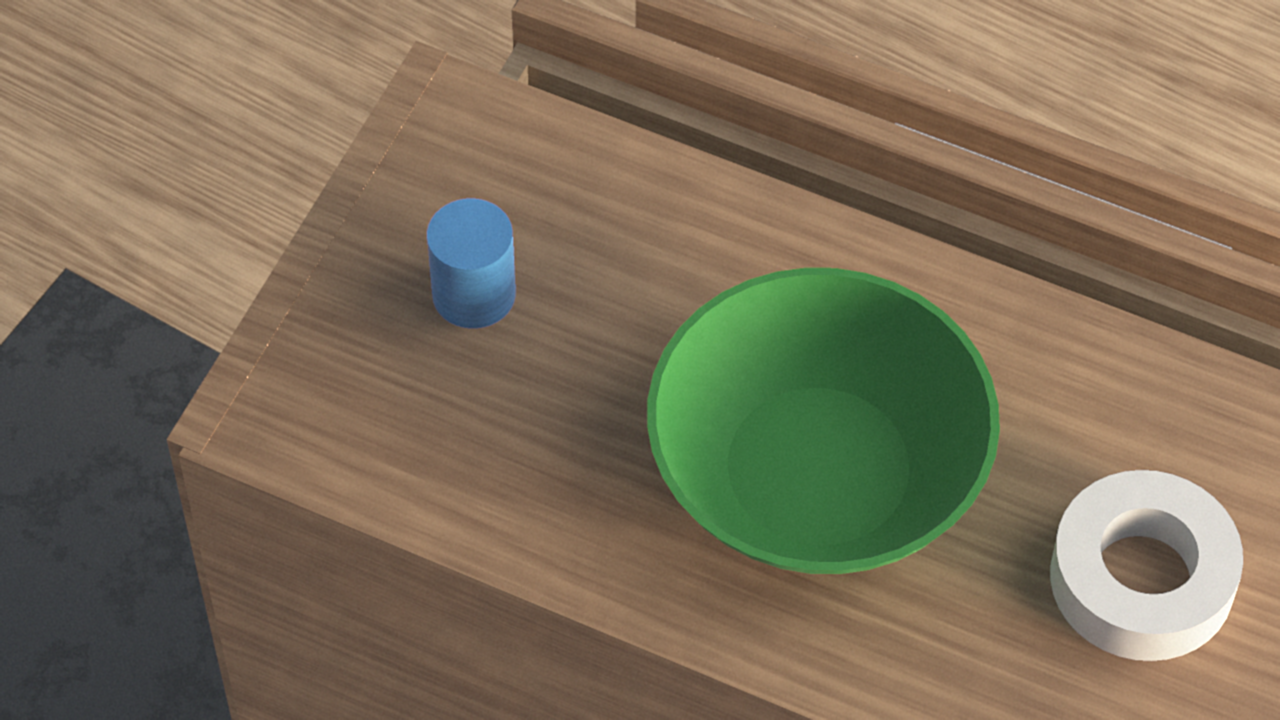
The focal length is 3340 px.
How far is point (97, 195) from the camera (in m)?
2.919
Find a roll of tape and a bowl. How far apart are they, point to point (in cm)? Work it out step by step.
Roll of tape: pixel (1165, 521), depth ≈ 109.9 cm
Bowl: pixel (823, 420), depth ≈ 112.9 cm
Offset across the image ≈ 11.6 cm
Depth offset = 112.9 − 109.9 = 3.0 cm
Total distance = √(offset across the image² + depth offset²) = √(11.6² + 3.0²) = 12.0 cm
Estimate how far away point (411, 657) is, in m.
1.177
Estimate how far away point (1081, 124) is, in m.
2.962
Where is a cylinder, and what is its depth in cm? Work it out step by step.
Position in the image: (471, 263)
Edges: (468, 199), (474, 328)
Apparent span = √((474 − 468)² + (328 − 199)²) = 129 px
Real span ≈ 4.6 cm
Depth = focal length × real span / apparent span = 3340 × 4.6 / 129 = 119.1 cm
